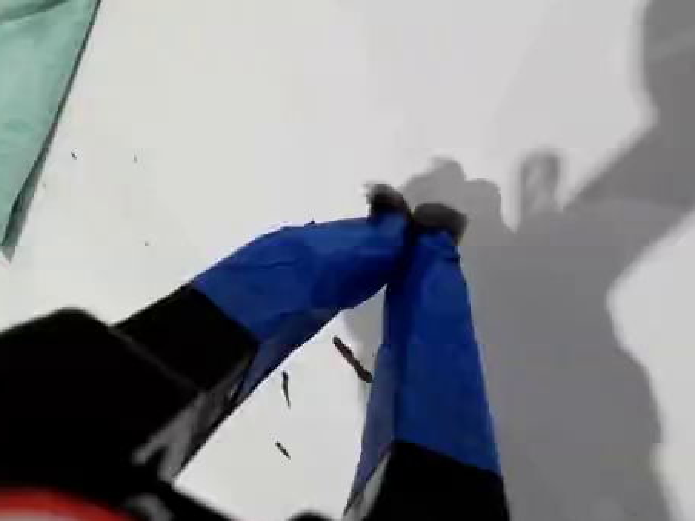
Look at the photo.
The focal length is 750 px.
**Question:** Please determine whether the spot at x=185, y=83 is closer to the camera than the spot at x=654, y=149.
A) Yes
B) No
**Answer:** B

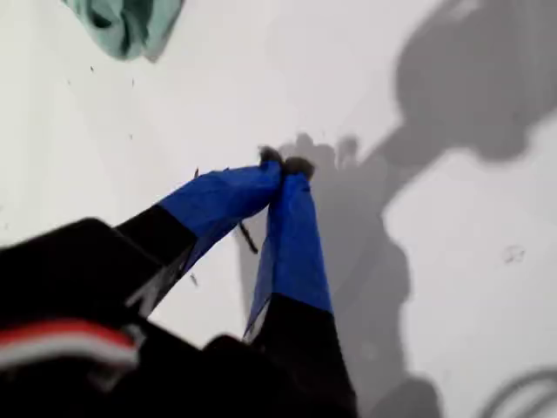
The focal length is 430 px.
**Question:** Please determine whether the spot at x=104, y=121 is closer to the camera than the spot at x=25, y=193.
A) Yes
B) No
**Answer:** A

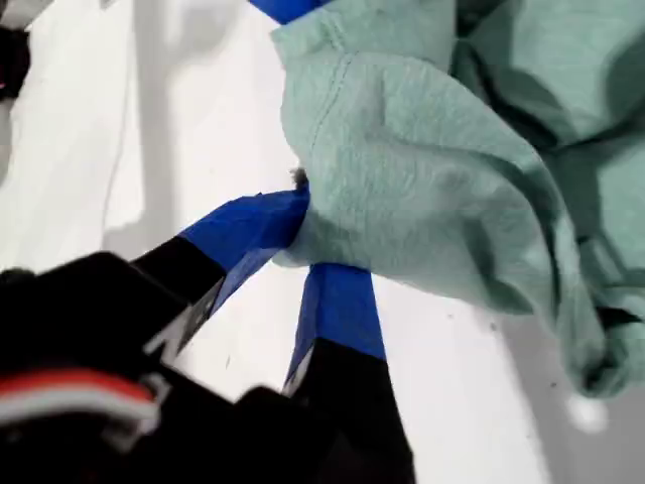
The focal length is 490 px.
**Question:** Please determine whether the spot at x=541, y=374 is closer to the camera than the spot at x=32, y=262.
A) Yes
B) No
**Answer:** A

